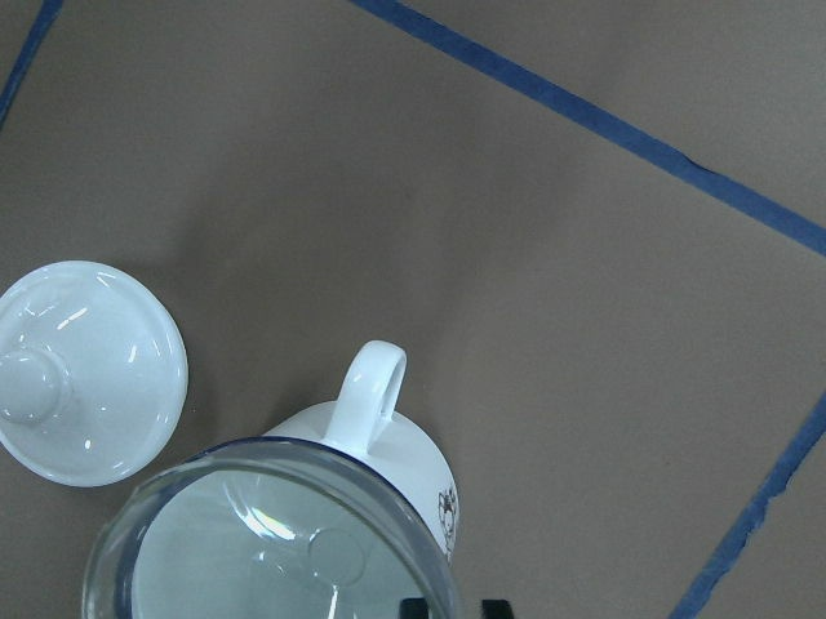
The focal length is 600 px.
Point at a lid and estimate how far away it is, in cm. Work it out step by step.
Location: (93, 357)
Edge pixels: (93, 263), (93, 485)
Size in the image = 485 - 263 = 222 px
Physical size ≈ 10.3 cm
Distance from the camera = focal length · physical size / size in the image = 600 · 10.3 / 222 = 27.8 cm
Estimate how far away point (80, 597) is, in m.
0.299
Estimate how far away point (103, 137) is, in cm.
28.3
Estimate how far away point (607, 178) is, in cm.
25.0
